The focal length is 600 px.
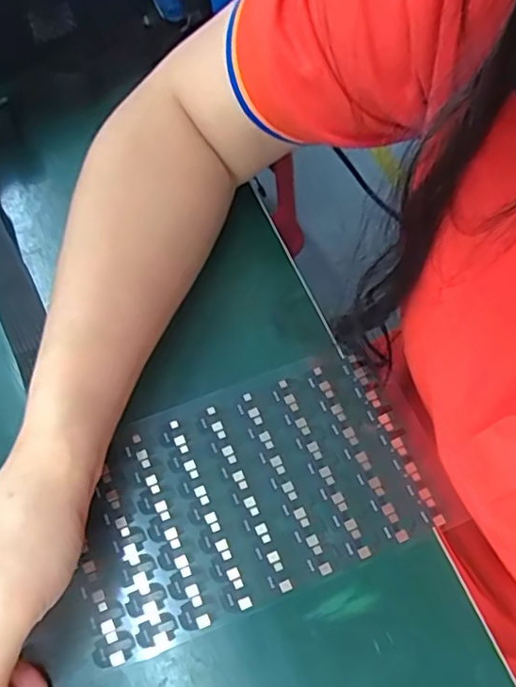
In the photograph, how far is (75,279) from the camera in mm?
292

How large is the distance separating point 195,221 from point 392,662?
24.1cm

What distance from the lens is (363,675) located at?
254mm

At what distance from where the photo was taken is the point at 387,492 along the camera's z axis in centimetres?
29.7

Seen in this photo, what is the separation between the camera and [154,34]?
44.2cm

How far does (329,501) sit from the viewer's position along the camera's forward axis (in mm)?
294

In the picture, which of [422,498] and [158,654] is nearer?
[158,654]

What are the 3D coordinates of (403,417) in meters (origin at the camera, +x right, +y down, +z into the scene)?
(0.077, 0.042, 0.318)

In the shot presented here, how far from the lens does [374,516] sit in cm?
29.1

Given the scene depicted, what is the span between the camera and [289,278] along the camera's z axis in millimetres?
355

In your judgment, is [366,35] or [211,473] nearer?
[366,35]

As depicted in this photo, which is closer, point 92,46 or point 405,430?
point 405,430

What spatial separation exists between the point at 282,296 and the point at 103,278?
0.104m

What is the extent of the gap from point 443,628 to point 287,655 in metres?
0.074

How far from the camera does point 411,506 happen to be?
0.963ft

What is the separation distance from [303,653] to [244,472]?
0.091 m

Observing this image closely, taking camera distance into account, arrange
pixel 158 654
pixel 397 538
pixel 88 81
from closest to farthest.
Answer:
pixel 158 654 → pixel 397 538 → pixel 88 81

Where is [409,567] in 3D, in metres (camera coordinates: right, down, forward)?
(0.073, 0.109, 0.277)

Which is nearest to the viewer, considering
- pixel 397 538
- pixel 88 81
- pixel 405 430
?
pixel 397 538

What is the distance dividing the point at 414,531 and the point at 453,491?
2.9 centimetres

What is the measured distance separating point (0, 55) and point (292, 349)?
10.98 inches

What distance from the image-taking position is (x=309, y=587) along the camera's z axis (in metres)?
0.271

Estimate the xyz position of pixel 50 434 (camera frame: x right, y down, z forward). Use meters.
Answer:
(-0.086, 0.039, 0.246)
